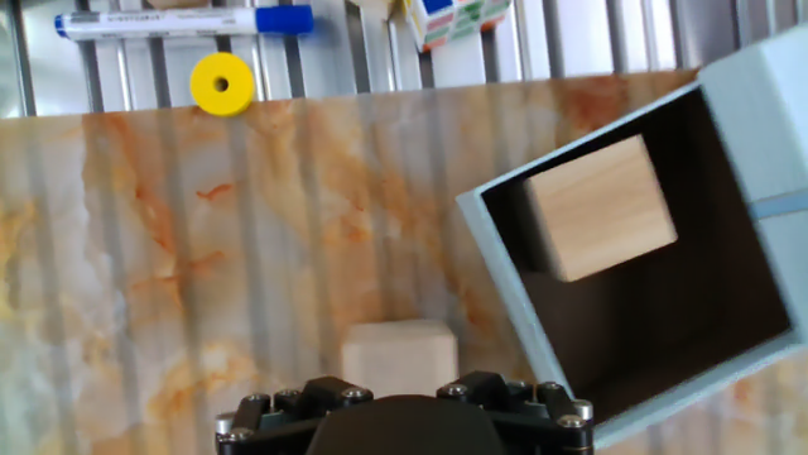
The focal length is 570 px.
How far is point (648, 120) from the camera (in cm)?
29.5
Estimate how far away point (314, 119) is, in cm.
34.5
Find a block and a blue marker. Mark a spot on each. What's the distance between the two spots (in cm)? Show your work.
Block: at (604, 223), depth ≈ 29.3 cm
Blue marker: at (82, 25), depth ≈ 32.2 cm
Difference in the image plane ≈ 30.6 cm
Depth difference = 32.2 - 29.3 = 2.9 cm
Straight-line distance = √(difference in the image plane² + depth difference²) = √(30.6² + 2.9²) = 30.7 cm
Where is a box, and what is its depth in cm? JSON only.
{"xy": [647, 334], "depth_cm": 34.6}
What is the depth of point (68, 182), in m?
0.338
